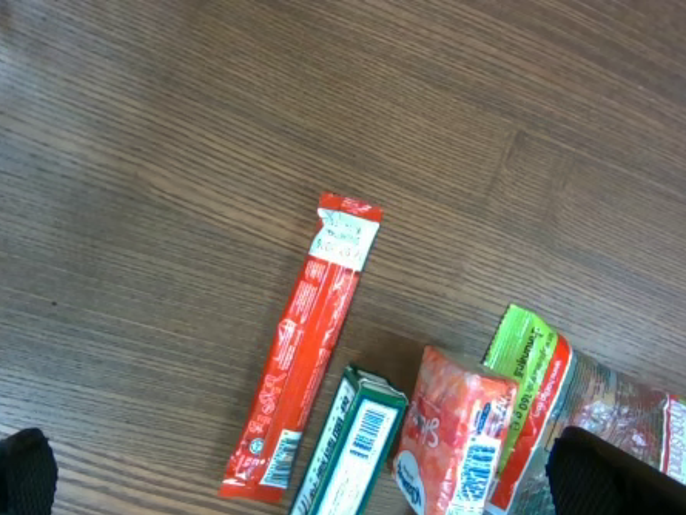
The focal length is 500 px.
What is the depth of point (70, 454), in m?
0.234
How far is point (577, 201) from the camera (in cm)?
26.7
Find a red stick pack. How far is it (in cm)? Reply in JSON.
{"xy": [309, 329], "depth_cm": 23.8}
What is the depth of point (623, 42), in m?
0.261
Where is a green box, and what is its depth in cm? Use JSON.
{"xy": [363, 423], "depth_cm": 22.3}
